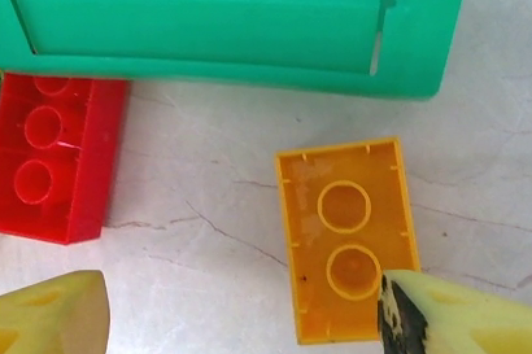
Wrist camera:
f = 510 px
To bring the red brick at pixel <46, 156> to the middle of the view, should the viewport pan left or right? Left
Reading the image from right to left, which do you come to first, the upturned yellow brick at pixel <344, 234> or the red brick at pixel <46, 156>? The upturned yellow brick
